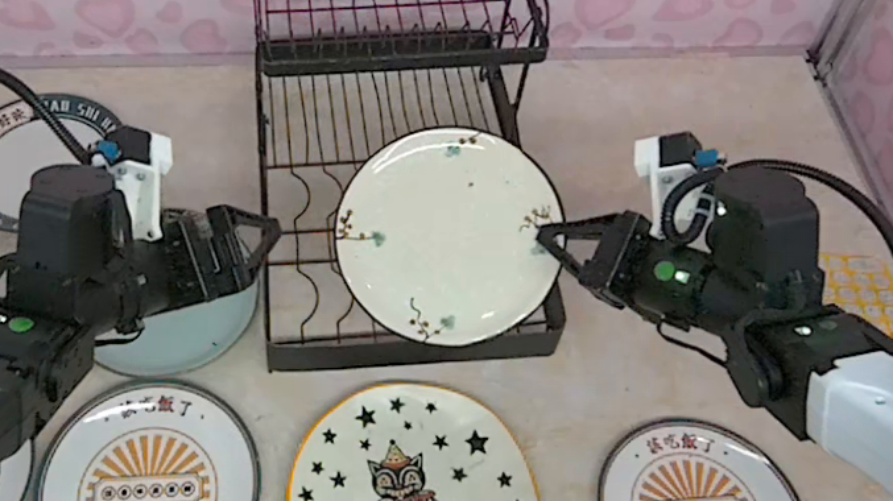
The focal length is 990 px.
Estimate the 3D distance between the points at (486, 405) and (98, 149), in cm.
43.8
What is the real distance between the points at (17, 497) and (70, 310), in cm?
31.0
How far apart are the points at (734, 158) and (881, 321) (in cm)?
35.2
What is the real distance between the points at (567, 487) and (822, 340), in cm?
33.2
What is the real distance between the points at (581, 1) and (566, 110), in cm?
13.5
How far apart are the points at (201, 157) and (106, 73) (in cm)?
18.3
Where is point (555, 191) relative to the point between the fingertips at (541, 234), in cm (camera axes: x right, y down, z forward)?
1.4, -3.6, 0.8
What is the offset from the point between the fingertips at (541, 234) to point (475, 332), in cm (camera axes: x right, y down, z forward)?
-6.1, 7.9, -2.7
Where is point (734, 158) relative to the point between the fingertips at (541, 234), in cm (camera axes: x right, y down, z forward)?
13.4, -6.5, -7.2
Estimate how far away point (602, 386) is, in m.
0.954
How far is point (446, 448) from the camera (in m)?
0.901
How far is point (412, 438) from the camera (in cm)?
91.0
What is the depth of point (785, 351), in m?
0.624
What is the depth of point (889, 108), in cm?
115.9
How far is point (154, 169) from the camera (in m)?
0.773
